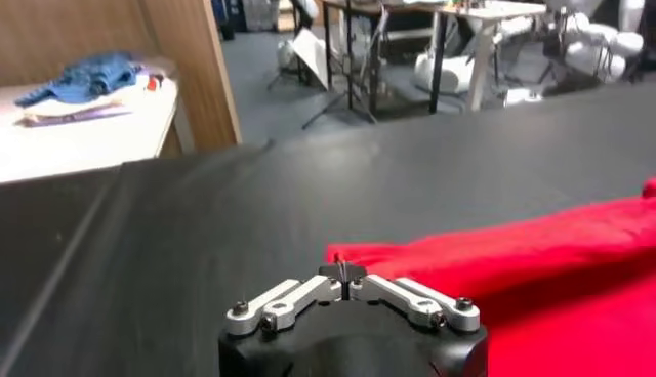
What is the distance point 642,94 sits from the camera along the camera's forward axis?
635 mm

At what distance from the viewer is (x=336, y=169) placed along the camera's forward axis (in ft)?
1.552

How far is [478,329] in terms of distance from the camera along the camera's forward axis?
158 mm

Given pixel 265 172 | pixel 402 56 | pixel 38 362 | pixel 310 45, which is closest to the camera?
pixel 38 362

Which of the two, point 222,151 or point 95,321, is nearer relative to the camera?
point 95,321

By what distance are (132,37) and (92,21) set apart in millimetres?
112

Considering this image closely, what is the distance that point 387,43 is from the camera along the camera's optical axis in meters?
3.734

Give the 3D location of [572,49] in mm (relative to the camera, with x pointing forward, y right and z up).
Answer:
(1708, 1249, 717)

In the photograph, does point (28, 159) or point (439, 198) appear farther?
point (28, 159)

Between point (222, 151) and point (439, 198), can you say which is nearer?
point (439, 198)

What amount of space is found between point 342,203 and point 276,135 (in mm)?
2059

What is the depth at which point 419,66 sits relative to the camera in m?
2.936

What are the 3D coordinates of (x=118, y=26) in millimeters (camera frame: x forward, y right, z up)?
(1081, -682, 530)

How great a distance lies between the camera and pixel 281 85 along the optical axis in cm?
326.0

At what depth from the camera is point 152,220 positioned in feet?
1.311

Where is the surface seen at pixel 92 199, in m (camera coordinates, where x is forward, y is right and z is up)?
(0.442, -0.312, -0.013)

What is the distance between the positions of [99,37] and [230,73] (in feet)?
9.097

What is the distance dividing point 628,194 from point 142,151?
0.706m

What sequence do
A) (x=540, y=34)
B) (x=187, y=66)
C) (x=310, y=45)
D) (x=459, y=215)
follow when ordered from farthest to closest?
1. (x=310, y=45)
2. (x=540, y=34)
3. (x=187, y=66)
4. (x=459, y=215)

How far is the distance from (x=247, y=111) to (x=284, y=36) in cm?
285.7

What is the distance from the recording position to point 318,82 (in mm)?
3274

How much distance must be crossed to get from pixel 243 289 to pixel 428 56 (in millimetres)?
3000

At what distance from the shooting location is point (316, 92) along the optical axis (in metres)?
3.043
